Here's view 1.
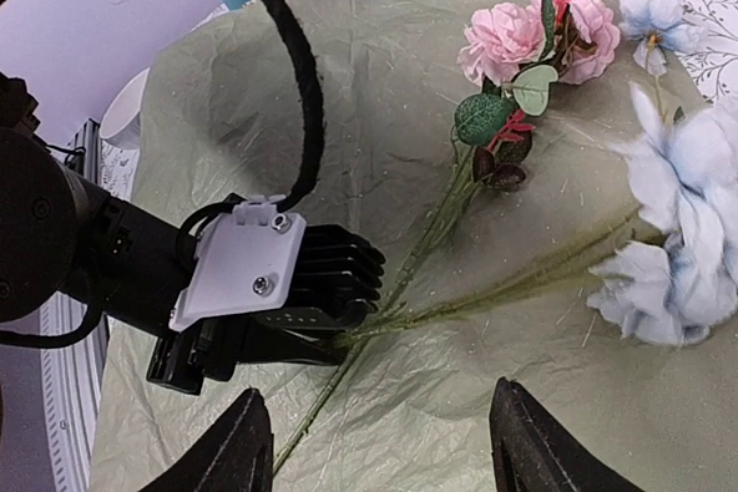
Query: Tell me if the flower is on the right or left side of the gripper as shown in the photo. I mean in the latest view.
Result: right
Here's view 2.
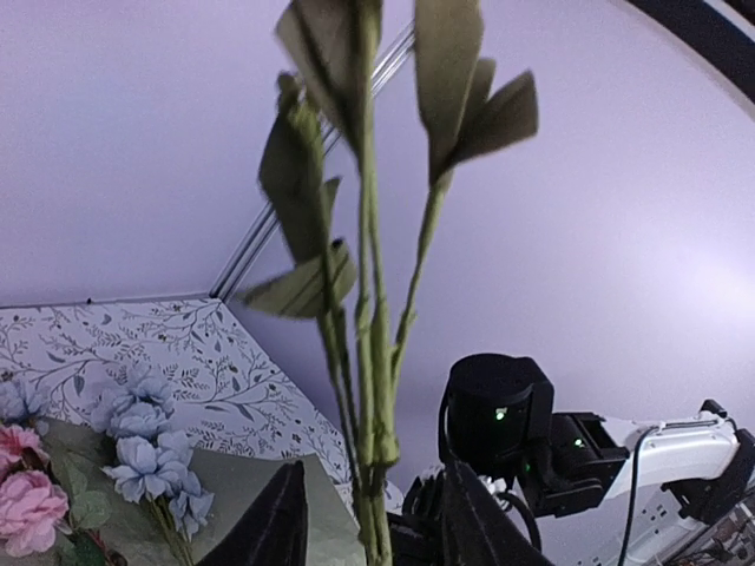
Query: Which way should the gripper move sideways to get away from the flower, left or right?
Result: right
